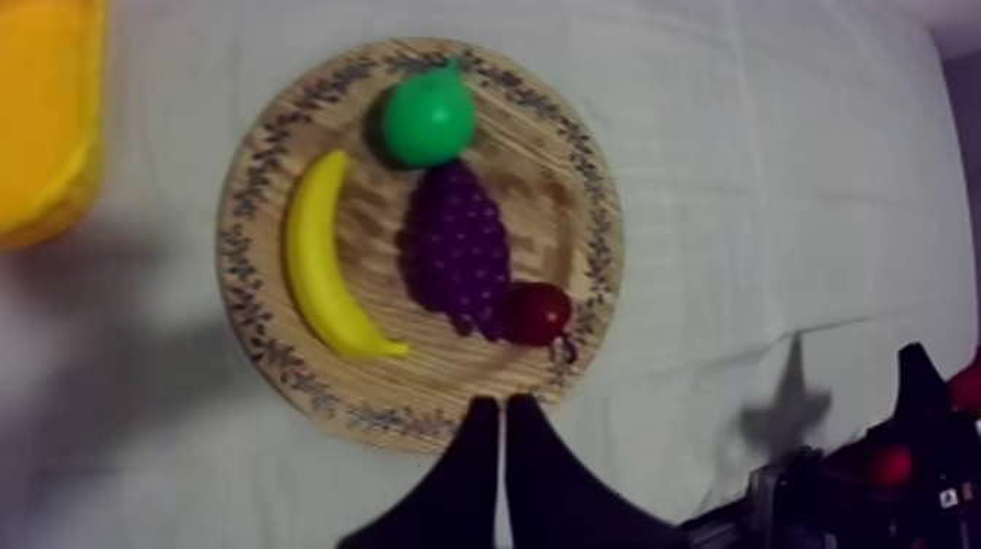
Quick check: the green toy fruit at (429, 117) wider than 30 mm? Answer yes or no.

Yes

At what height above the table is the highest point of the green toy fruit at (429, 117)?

Its top is 64 mm up.

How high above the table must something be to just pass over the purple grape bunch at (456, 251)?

Its top is 53 mm up.

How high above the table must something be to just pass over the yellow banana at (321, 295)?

It reaches 39 mm.

